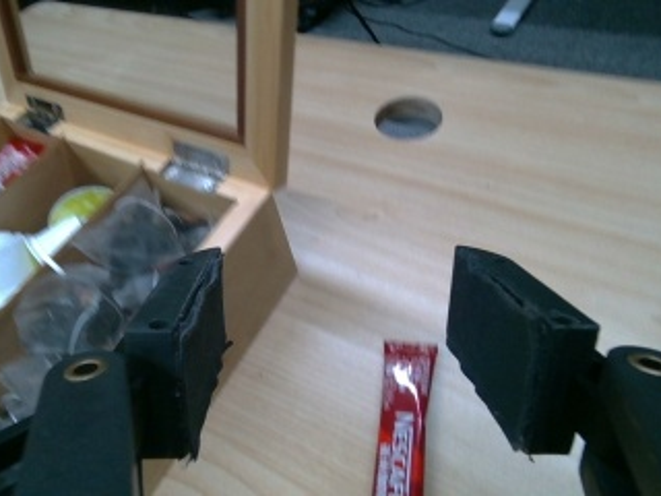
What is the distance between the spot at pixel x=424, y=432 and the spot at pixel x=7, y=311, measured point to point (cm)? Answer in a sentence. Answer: The actual distance between the spot at pixel x=424, y=432 and the spot at pixel x=7, y=311 is close to 19.7 centimeters.
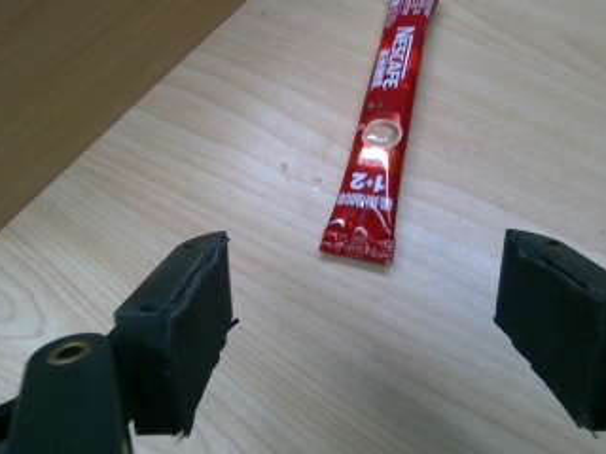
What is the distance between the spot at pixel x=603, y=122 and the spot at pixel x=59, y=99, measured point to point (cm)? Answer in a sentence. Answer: The actual distance between the spot at pixel x=603, y=122 and the spot at pixel x=59, y=99 is close to 22.7 centimeters.
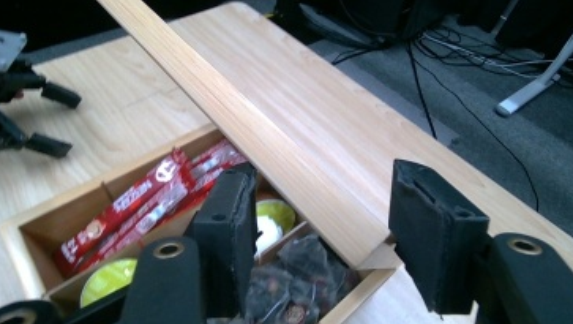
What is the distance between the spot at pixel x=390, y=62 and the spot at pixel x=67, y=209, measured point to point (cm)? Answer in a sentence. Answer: The actual distance between the spot at pixel x=390, y=62 and the spot at pixel x=67, y=209 is close to 166.4 centimeters.
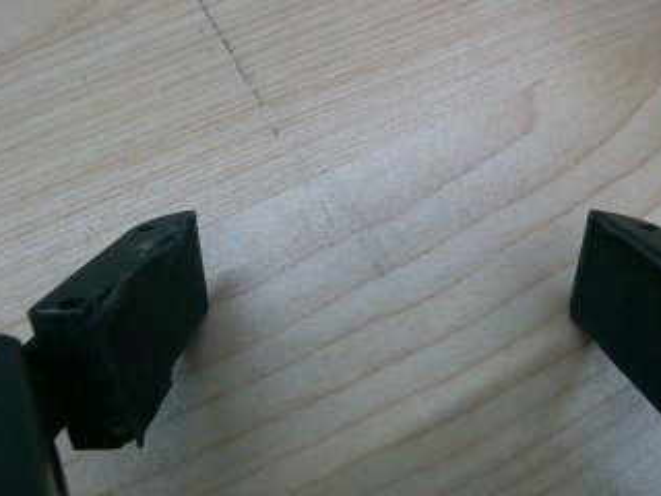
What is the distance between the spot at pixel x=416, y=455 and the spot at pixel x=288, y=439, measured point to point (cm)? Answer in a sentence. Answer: The actual distance between the spot at pixel x=416, y=455 and the spot at pixel x=288, y=439 is close to 2.5 centimeters.
